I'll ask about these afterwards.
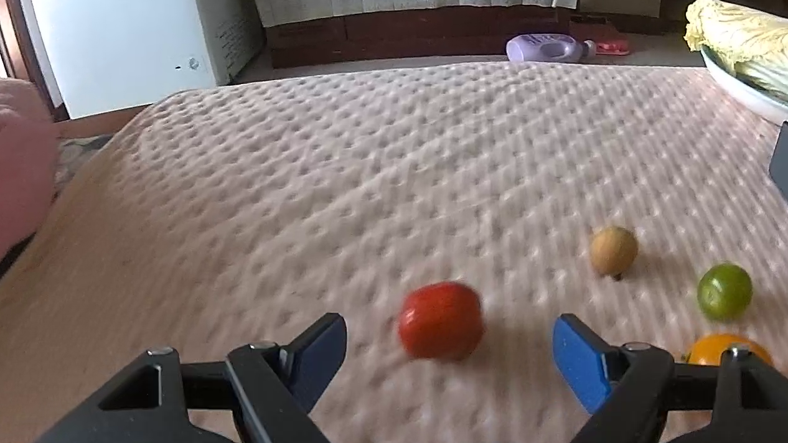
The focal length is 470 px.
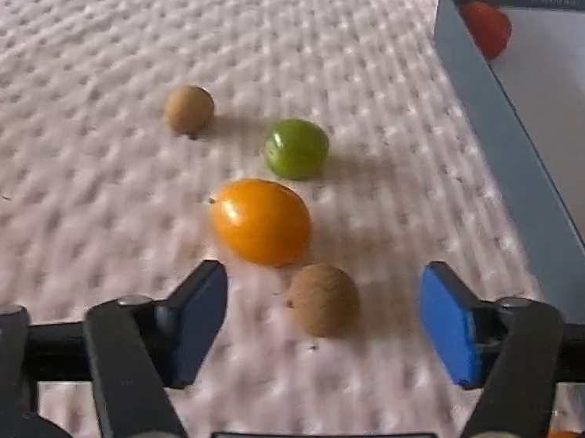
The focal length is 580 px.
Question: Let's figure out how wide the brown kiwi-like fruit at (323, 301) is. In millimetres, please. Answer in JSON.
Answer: {"value_mm": 26}

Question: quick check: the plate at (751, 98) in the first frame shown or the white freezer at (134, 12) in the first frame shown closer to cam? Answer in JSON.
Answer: {"value": "plate"}

